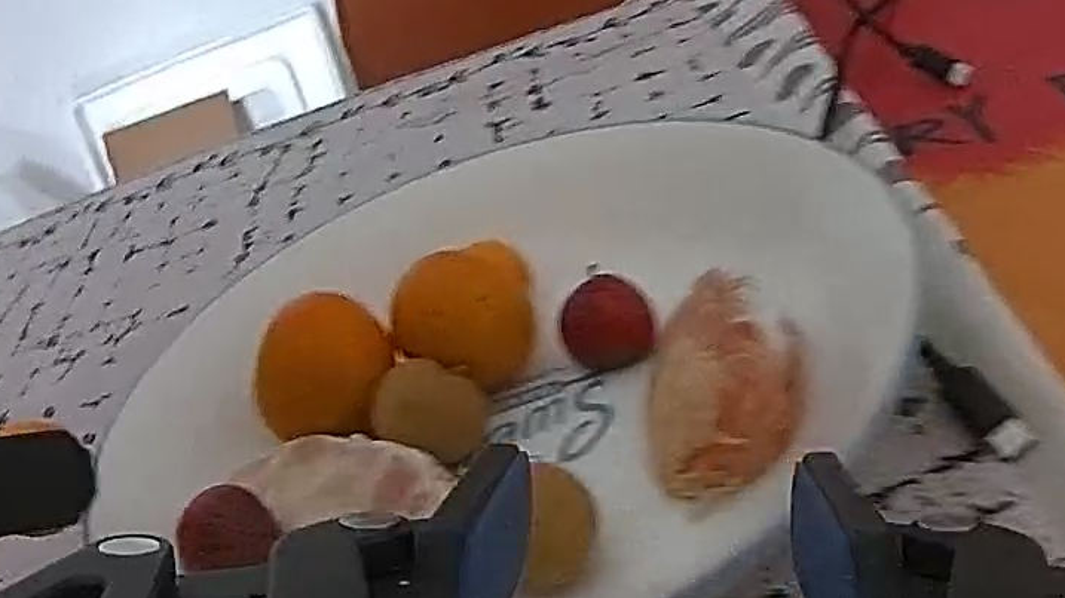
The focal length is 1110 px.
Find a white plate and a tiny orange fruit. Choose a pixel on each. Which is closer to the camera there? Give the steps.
White plate: pixel (643, 202), depth ≈ 32.0 cm
Tiny orange fruit: pixel (323, 356), depth ≈ 26.8 cm
Depths: 26.8 < 32.0
Closer to the camera: tiny orange fruit
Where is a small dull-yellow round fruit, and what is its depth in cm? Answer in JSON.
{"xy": [562, 537], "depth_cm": 21.4}
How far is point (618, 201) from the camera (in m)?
0.33
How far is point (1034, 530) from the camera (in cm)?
20.1
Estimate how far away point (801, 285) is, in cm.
26.8
